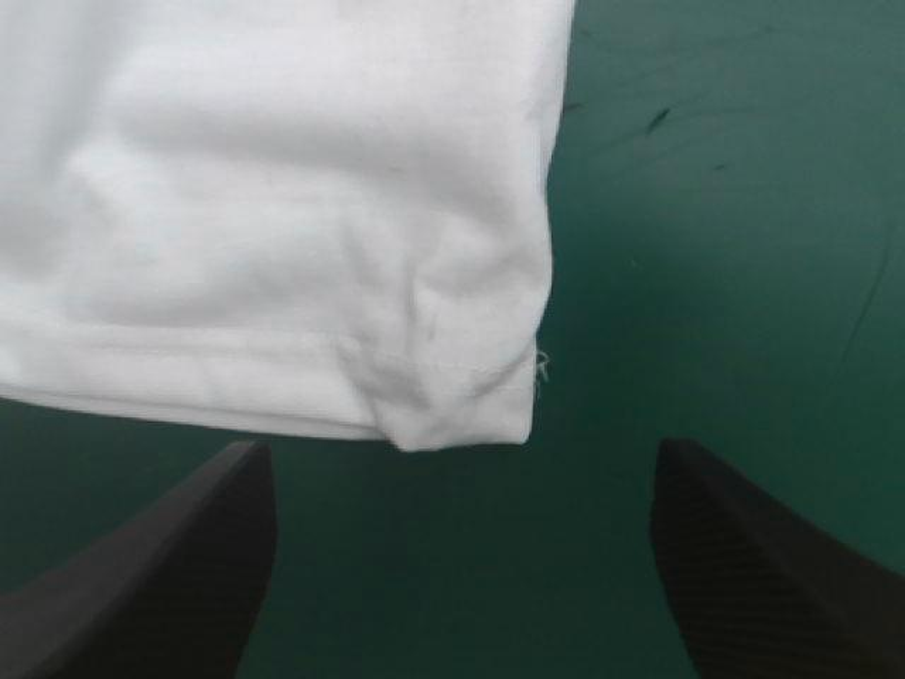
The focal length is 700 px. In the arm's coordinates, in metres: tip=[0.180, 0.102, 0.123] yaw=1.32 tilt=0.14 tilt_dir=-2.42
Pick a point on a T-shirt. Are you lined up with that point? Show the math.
T-shirt: pixel (284, 212)
Going straight down, the gripper lands at: (480, 386)
Offset right in the image ≈ -0.045 m
Offset up in the image ≈ 0.040 m
Image right, in the arm's axes = (cos(yaw), sin(yaw)) = (cos(1.32), sin(1.32)) = (0.248, 0.969)
Image up, in the arm's axes = (-sin(yaw), cos(yaw)) = (-0.969, 0.248)
Move = offset right * image right + offset up * image up = -0.045 * (0.248, 0.969) + 0.040 * (-0.969, 0.248) = (-0.050, -0.034) m
Goal = tip + move = (0.180, 0.102) + (-0.050, -0.034) = (0.130, 0.068) m
Distance to move = sqrt((-0.050)^2 + (-0.034)^2) = 0.060 m
Lined up (within 0.02 m)? 0.060 >= 0.02, so no
